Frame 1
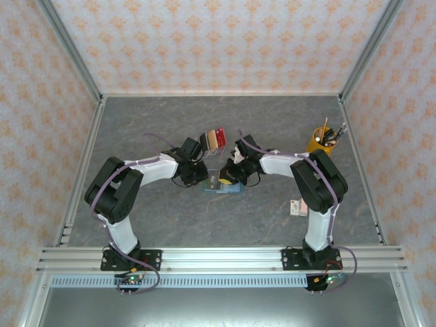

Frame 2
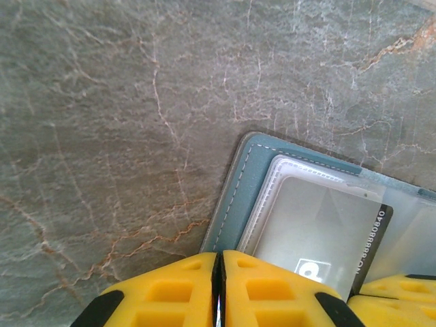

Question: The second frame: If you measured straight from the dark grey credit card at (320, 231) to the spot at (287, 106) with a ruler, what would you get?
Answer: 49 mm

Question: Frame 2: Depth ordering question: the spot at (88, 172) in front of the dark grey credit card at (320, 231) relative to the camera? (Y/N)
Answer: Y

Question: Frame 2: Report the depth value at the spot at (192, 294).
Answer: 63 mm

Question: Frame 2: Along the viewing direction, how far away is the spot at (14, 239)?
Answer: 66 mm

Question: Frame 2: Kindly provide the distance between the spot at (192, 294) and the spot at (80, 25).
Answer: 65 mm

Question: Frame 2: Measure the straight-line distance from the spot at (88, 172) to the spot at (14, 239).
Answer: 24 mm

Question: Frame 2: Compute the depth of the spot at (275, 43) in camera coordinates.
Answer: 78 mm

